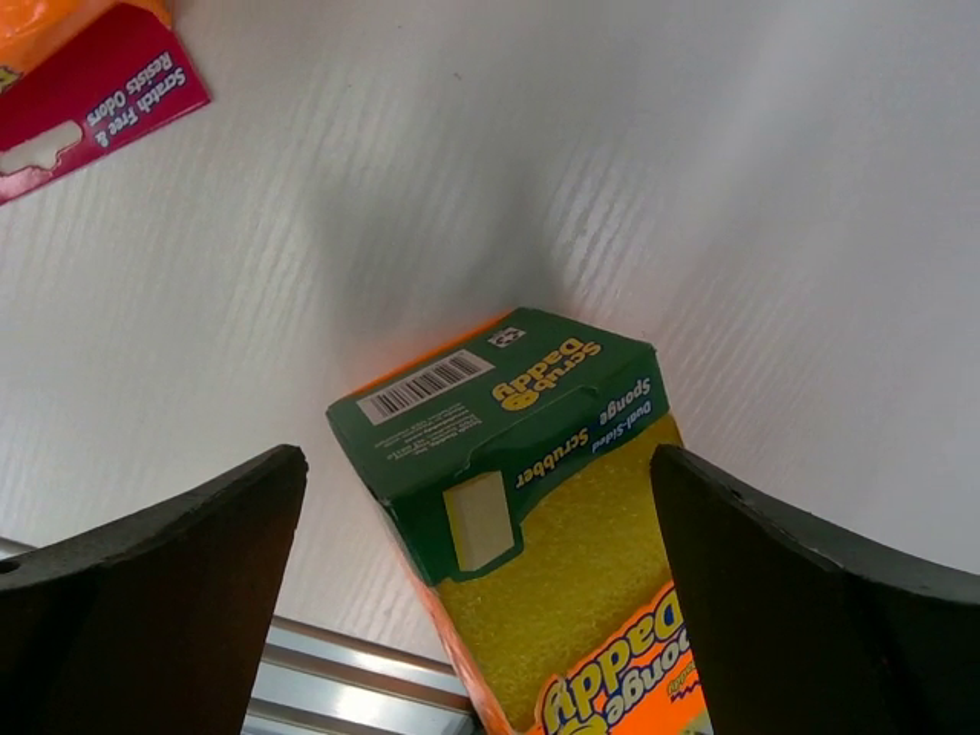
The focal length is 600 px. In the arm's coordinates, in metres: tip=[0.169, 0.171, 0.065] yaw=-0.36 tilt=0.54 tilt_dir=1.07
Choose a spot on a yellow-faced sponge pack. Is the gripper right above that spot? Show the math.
Yellow-faced sponge pack: pixel (501, 450)
Where the gripper would land: (474, 454)
Error right in the picture ≈ 0.005 m
Error up in the picture ≈ 0.010 m
Picture right, in the arm's axes = (cos(yaw), sin(yaw)) = (cos(-0.36), sin(-0.36)) = (0.936, -0.352)
Picture up, in the arm's axes = (-sin(yaw), cos(yaw)) = (0.352, 0.936)
Move = error right × picture right + error up × picture up = 0.005 × (0.936, -0.352) + 0.010 × (0.352, 0.936) = (0.008, 0.008) m
New position = tip + move = (0.169, 0.171) + (0.008, 0.008) = (0.177, 0.179) m
Length of the move = √(0.008² + 0.008²) = 0.011 m
Lined up (within 0.02 m)? 0.011 < 0.02, so yes
